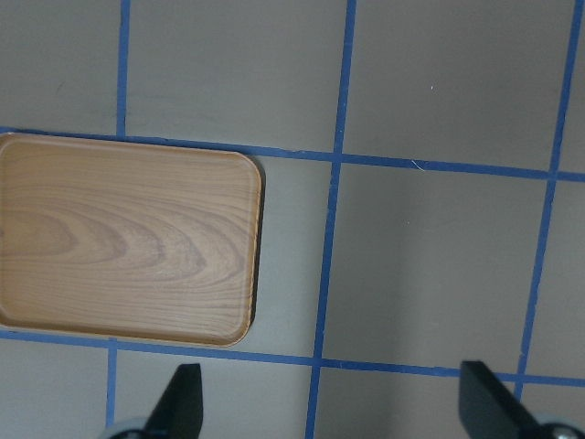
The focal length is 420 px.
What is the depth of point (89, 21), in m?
0.461
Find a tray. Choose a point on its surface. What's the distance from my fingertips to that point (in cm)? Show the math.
Where the fingertips would meet: at (327, 373), depth ≈ 16.0 cm
Tray: at (128, 239), depth ≈ 48.7 cm
Ahead = object depth - fingertip depth = 48.7 - 16.0 = 32.7 cm
Right of the fingertips ≈ -20.3 cm
Down from the fingertips ≈ -3.7 cm
Straight-line distance = sqrt(ahead^2 + right^2 + down^2) = sqrt(32.7^2 + (-20.3)^2 + (-3.7)^2) = 38.7 cm
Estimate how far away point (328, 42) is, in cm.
46.1
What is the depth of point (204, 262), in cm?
48.8
